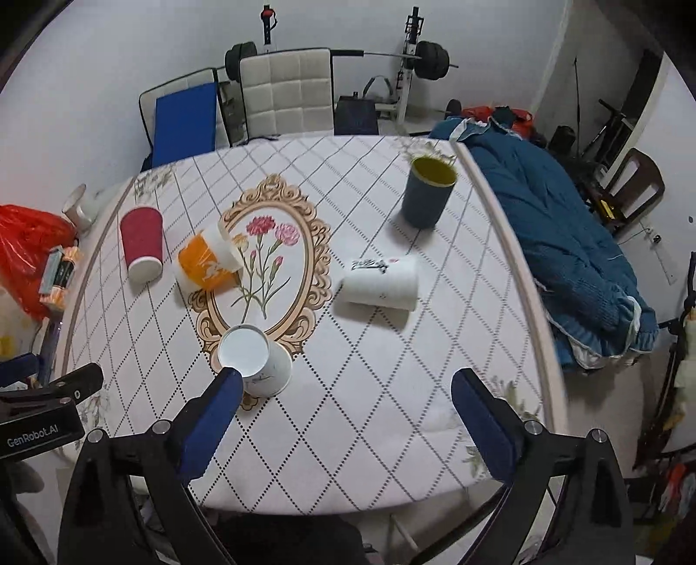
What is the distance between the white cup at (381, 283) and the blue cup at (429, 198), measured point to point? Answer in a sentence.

Going straight from the white cup at (381, 283) to the blue cup at (429, 198) covers 13.5 centimetres.

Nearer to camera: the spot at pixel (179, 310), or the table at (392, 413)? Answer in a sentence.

In the depth comparison of the spot at pixel (179, 310) and the table at (392, 413), the closer one is the table at (392, 413).

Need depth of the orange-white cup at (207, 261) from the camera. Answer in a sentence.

The orange-white cup at (207, 261) has a depth from the camera of 28.0 centimetres.

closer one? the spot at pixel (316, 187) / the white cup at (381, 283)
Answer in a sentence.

Looking at the spot at pixel (316, 187) and the white cup at (381, 283), what sits nearer the lens is the white cup at (381, 283).

